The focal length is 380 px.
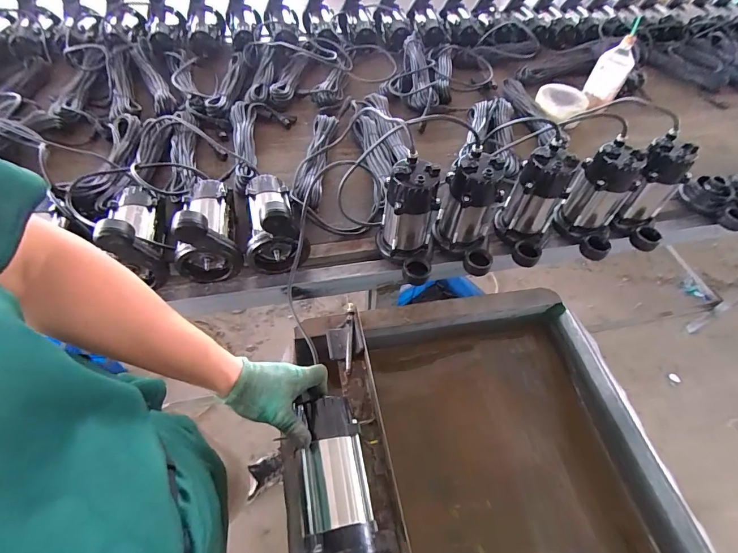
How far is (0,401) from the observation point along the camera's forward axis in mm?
205

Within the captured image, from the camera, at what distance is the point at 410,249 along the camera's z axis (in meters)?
0.781

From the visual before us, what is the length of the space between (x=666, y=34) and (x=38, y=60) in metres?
2.058

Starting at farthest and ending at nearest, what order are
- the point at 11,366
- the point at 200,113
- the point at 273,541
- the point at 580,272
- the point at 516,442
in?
the point at 580,272 → the point at 273,541 → the point at 200,113 → the point at 516,442 → the point at 11,366

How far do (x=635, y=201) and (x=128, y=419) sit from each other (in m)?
0.967

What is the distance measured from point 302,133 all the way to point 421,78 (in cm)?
37.7

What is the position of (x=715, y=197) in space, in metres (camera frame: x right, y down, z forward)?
(0.838, -0.192, 0.913)

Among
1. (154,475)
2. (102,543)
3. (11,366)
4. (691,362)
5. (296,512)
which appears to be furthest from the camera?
(691,362)

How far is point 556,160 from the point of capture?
2.375 ft

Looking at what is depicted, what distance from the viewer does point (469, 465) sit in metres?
0.751

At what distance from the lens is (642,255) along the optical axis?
1.724m

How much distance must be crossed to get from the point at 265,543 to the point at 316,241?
93.9 cm

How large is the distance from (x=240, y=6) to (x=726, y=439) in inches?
88.93

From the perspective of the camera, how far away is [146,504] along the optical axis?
0.977 ft

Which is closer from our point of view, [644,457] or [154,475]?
[154,475]

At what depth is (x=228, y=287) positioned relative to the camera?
0.740 m

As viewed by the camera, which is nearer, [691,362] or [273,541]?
[273,541]

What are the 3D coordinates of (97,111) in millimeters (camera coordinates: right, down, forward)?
(-716, -436, 994)

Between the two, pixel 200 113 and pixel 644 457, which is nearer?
pixel 644 457

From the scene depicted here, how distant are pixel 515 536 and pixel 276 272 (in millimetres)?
666

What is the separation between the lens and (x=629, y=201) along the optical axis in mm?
818

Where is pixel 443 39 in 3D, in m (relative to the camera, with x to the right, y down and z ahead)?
(0.251, -0.793, 1.263)

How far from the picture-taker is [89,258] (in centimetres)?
36.5
